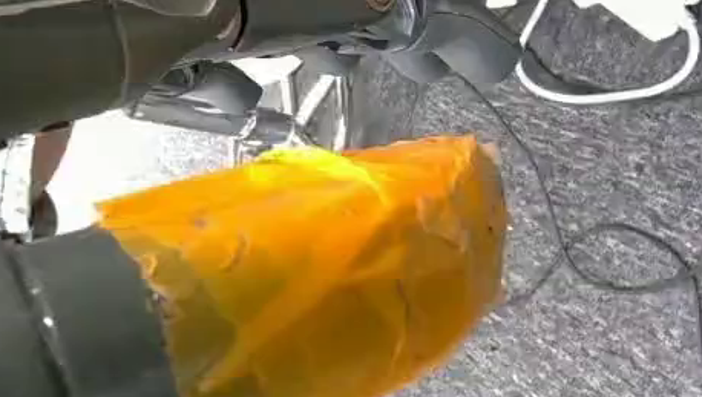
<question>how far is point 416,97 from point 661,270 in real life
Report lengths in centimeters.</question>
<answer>About 39.9 centimeters.</answer>
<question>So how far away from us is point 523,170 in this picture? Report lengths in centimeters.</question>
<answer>72.3 centimeters or so.</answer>
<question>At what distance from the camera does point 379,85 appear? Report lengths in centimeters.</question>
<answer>Roughly 94.0 centimeters.</answer>
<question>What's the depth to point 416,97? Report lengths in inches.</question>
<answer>Looks like 34.5 inches.</answer>
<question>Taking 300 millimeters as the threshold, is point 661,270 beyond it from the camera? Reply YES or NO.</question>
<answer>YES</answer>
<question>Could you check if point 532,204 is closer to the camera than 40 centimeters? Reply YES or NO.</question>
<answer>NO</answer>
